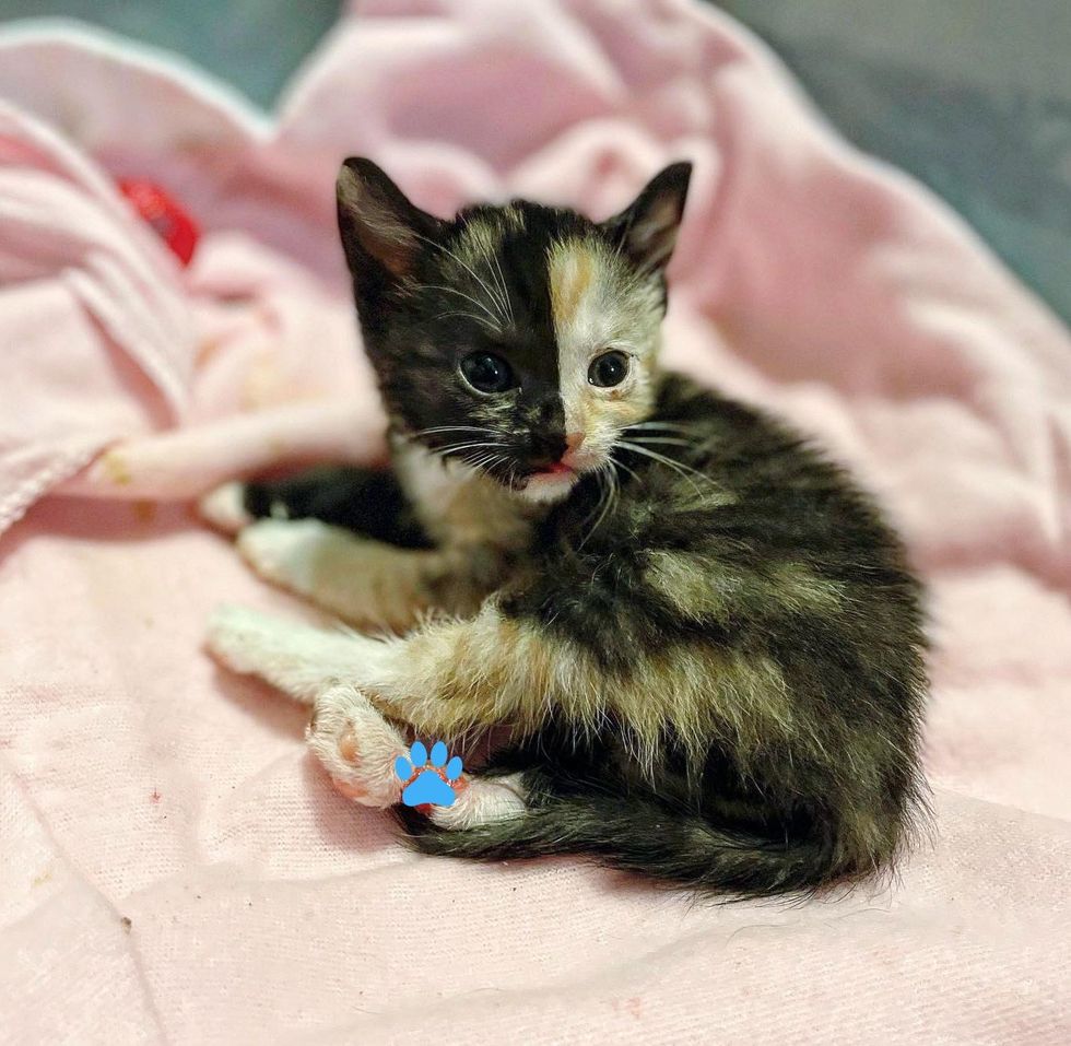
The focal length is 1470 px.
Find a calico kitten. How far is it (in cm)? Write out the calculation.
Pixel: (589, 569)
Edges: (338, 187), (840, 876)
Size in the image = √((840 - 338)² + (876 - 187)²) = 852 px
Physical size ≈ 17.0 cm
Distance = focal length × physical size / size in the image = 1470 × 17.0 / 852 = 29.3 cm
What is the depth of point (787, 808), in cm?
27.4
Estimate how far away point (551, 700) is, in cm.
28.5
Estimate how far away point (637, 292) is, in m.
0.315
